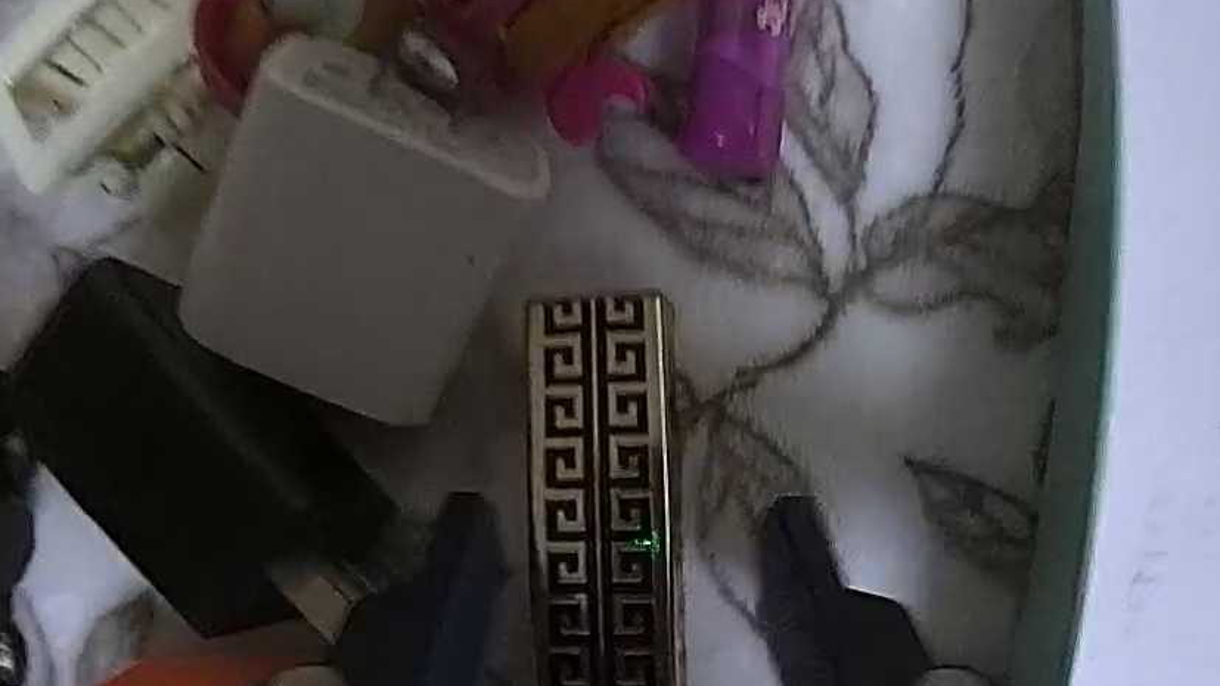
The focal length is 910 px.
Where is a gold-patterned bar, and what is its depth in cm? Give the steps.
Position in the image: (607, 555)
Edge pixels: (528, 572), (681, 568)
Apparent size = √((681 − 528)² + (572 − 568)²) = 153 px
Real size ≈ 2.1 cm
Depth = focal length × real size / apparent size = 910 × 2.1 / 153 = 12.5 cm
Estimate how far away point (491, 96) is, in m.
0.129
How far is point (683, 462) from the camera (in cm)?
13.7
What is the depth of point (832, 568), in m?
0.100
